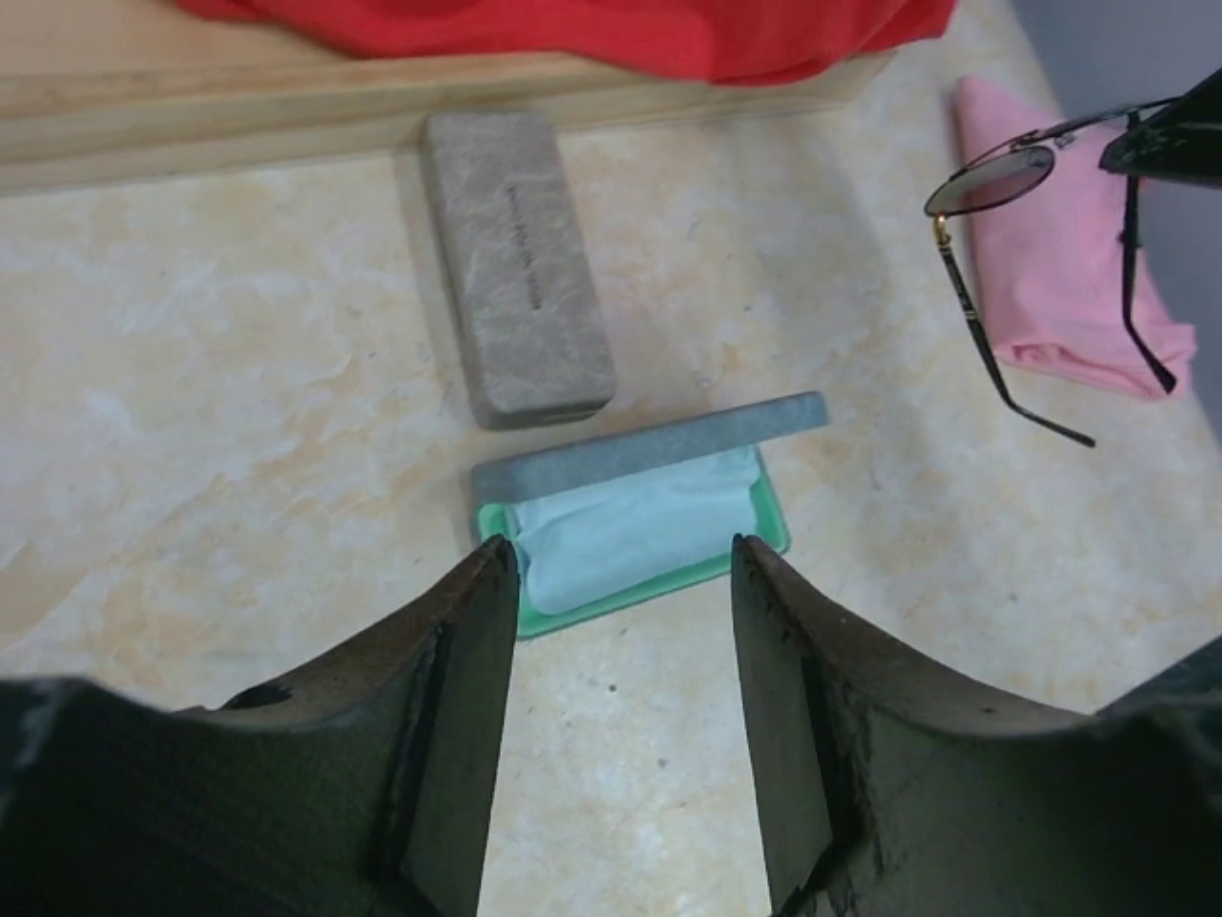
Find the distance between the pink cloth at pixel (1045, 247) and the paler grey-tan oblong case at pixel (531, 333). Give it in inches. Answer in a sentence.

The distance separating the pink cloth at pixel (1045, 247) and the paler grey-tan oblong case at pixel (531, 333) is roughly 15.9 in.

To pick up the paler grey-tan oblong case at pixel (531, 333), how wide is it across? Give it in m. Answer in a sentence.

The breadth of the paler grey-tan oblong case at pixel (531, 333) is about 0.067 m.

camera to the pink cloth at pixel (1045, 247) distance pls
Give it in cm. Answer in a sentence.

Relative to the camera, the pink cloth at pixel (1045, 247) sits at a depth of 53.5 cm.

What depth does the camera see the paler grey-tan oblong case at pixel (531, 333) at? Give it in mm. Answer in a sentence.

Along the camera's viewing axis, the paler grey-tan oblong case at pixel (531, 333) is 354 mm out.

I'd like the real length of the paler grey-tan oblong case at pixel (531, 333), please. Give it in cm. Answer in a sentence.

The real-world length of the paler grey-tan oblong case at pixel (531, 333) comes to approximately 16.1 cm.

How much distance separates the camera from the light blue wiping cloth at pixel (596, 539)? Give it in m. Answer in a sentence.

The depth of the light blue wiping cloth at pixel (596, 539) is 0.369 m.

